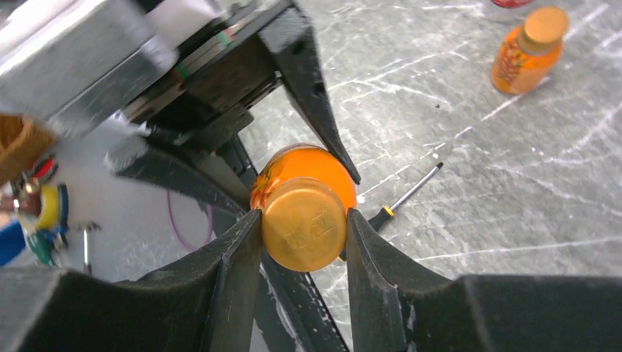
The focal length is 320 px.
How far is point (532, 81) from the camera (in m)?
0.388
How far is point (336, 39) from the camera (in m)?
0.527
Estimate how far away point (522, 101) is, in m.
0.426
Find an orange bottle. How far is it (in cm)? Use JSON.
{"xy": [532, 47], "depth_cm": 33.5}
